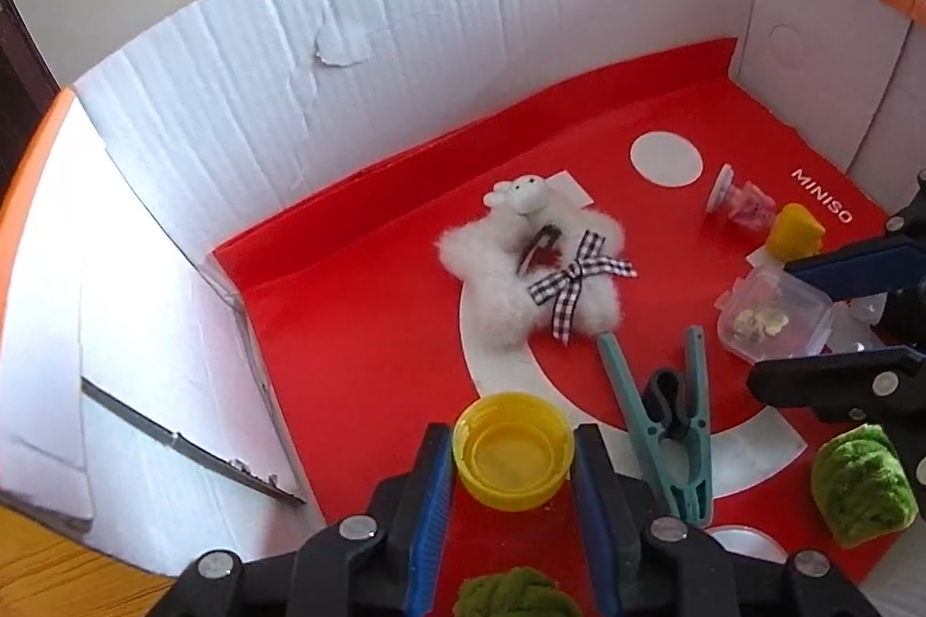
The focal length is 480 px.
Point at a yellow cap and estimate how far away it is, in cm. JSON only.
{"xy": [513, 443], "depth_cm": 12.6}
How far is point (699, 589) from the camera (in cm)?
6.2
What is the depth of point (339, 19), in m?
0.117
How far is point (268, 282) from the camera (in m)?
0.165
